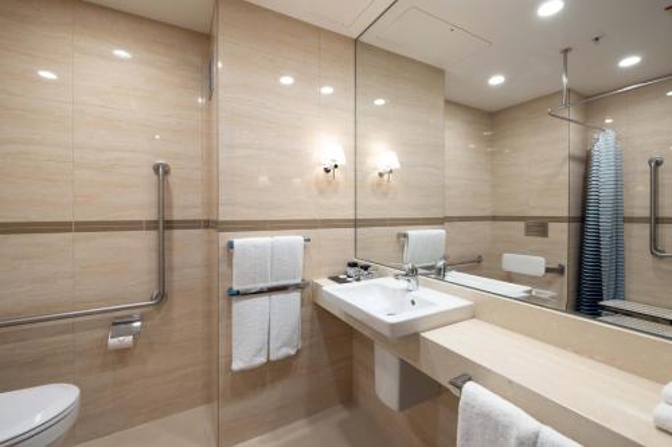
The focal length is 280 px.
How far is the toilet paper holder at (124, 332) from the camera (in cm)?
165.2
